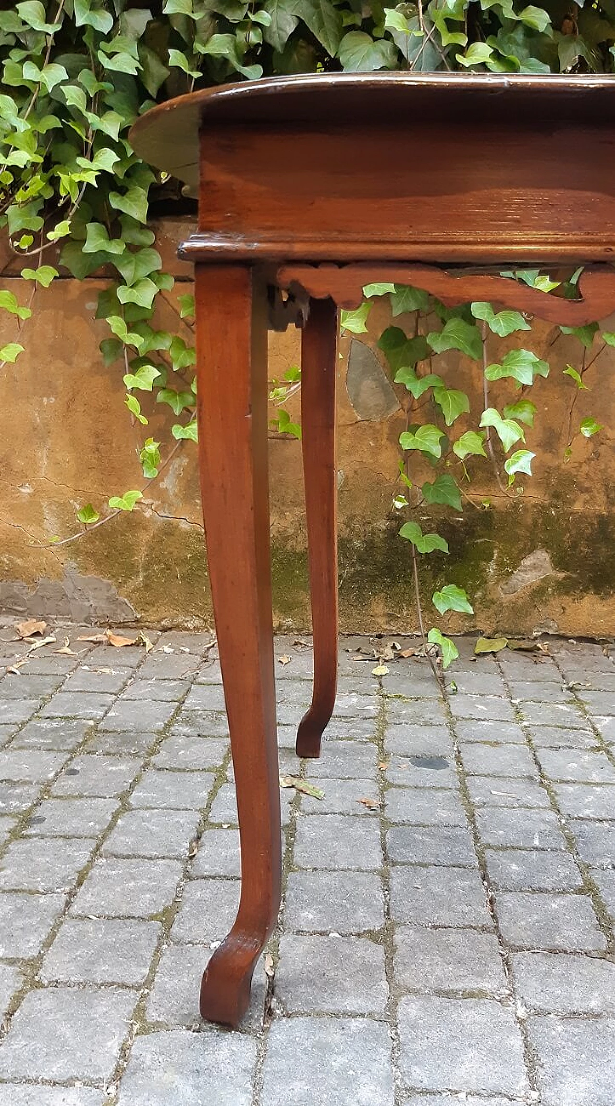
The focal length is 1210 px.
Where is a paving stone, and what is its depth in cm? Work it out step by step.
Location: (460, 1045)
Edges: (399, 1029), (522, 1063)
Size in the image = √((522 - 399)² + (1063 - 1029)²) = 128 px
True size ≈ 9.8 cm
Distance from the camera = focal length × true size / size in the image = 1210 × 9.8 / 128 = 92.6 cm
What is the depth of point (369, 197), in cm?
85.7
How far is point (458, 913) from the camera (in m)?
1.109
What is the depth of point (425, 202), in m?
0.853
